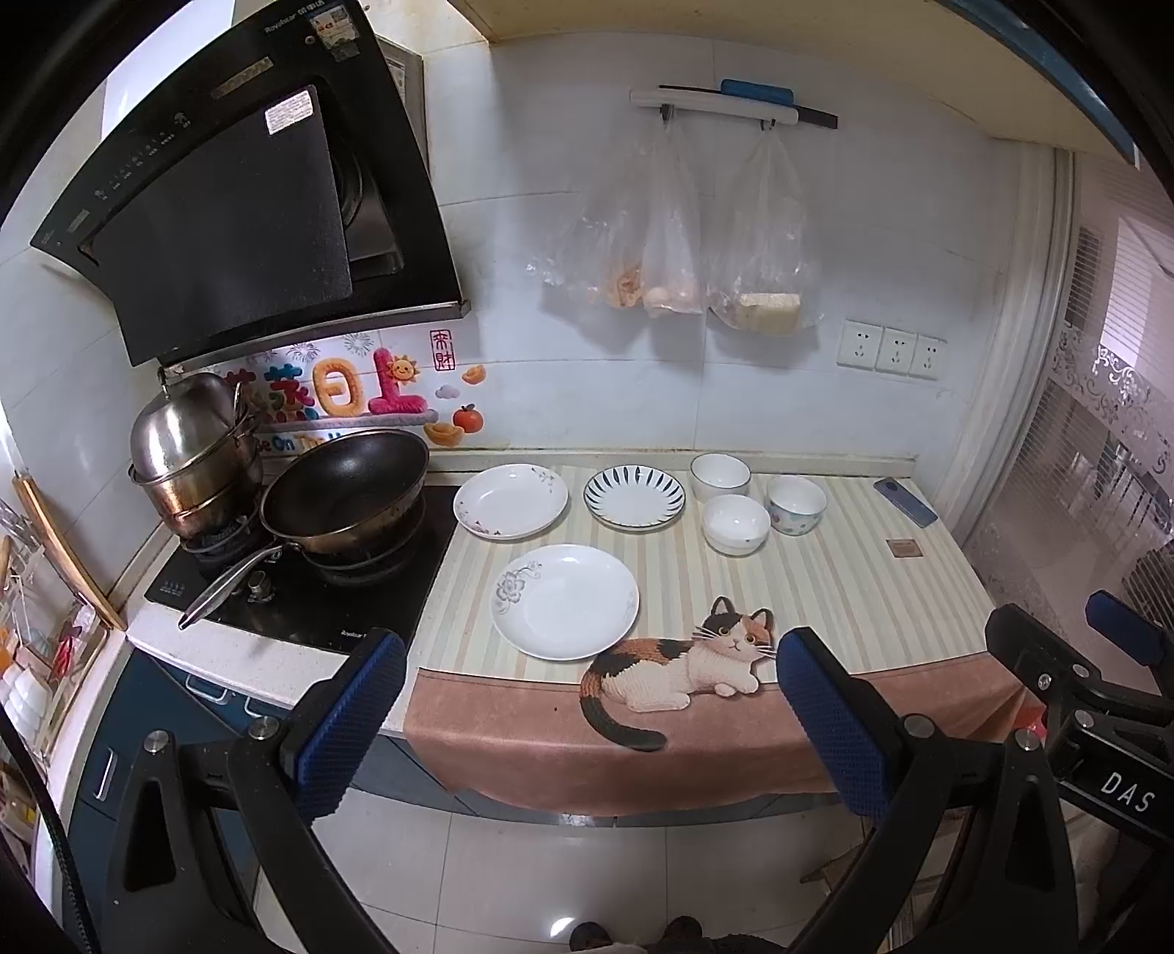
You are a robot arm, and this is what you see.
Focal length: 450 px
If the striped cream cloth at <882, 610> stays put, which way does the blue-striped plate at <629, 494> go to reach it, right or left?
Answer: right
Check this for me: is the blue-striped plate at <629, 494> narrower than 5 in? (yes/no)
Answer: no
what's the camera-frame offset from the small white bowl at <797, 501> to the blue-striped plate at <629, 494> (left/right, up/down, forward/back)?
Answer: 11.7 in left, 0.5 in up, 3.6 in forward
